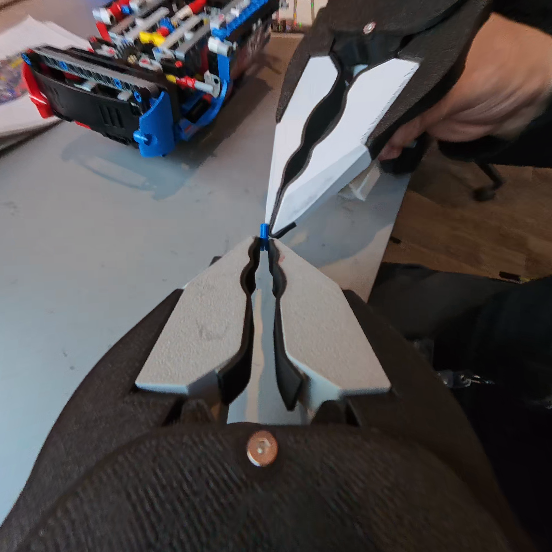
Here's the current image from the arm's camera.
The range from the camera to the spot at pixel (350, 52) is 14.0 cm.
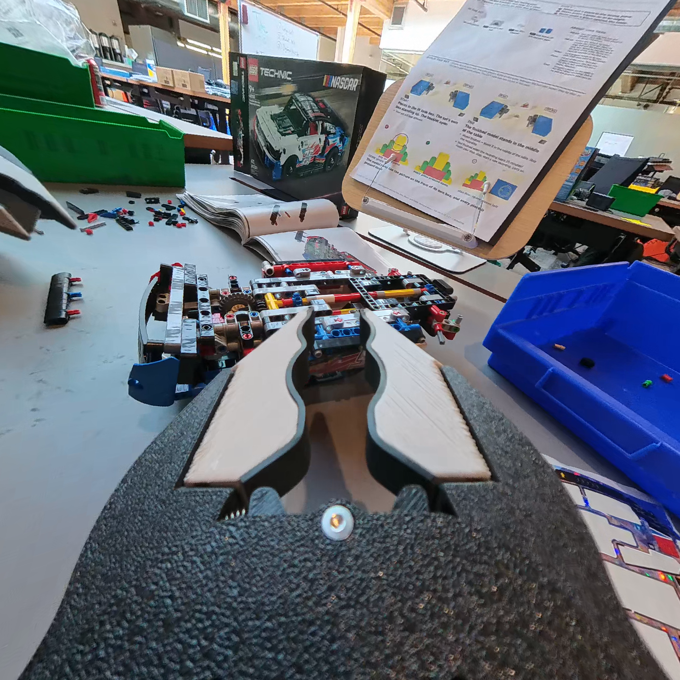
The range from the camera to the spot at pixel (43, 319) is 25.2 cm.
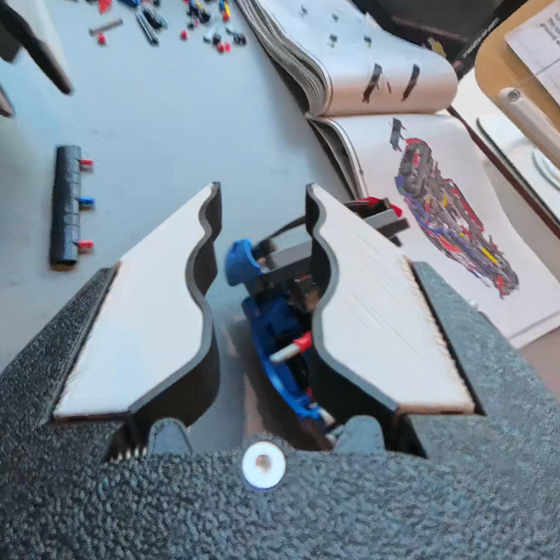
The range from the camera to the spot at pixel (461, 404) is 6.9 cm.
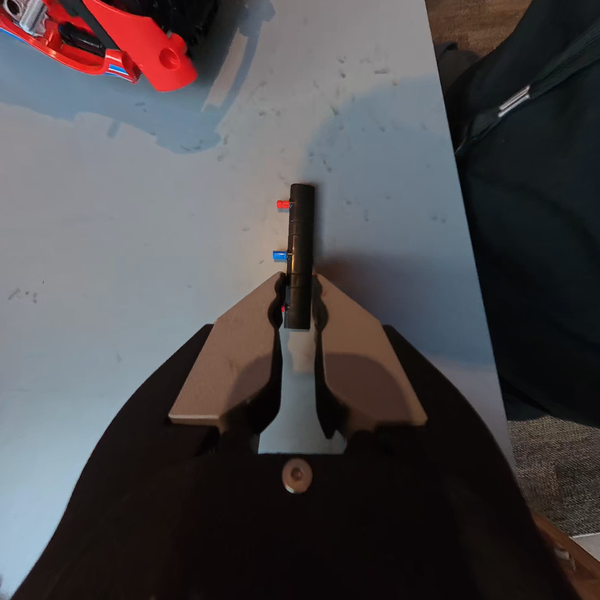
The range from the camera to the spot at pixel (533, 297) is 14.8 cm.
